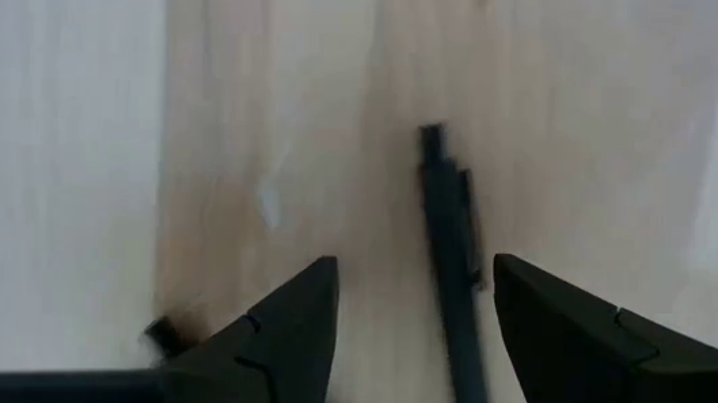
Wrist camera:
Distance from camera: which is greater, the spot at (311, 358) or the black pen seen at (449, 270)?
The black pen seen at (449, 270).
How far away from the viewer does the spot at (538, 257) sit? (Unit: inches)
About 4.8 inches.
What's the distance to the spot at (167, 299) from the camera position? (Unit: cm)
About 11.4 centimetres.
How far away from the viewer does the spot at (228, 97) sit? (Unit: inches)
About 4.2 inches.
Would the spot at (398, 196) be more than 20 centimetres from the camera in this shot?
No.
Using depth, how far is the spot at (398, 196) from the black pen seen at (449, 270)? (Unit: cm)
About 2.5 centimetres.
